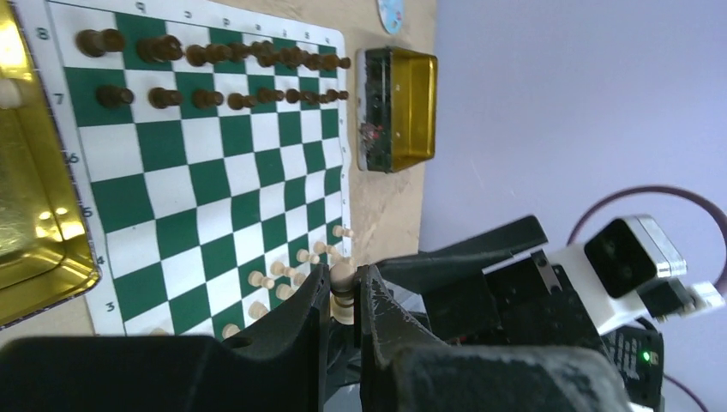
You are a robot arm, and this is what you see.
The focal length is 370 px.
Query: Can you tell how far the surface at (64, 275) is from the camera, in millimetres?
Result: Its depth is about 218 mm.
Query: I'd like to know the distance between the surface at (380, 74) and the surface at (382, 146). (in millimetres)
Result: Estimated: 95 mm.
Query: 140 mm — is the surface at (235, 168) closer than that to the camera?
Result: No.
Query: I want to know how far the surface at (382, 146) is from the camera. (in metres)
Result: The surface at (382, 146) sits about 0.513 m away.
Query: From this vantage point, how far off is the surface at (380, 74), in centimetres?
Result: 48.9 cm.
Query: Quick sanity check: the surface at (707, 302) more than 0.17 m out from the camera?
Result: Yes.
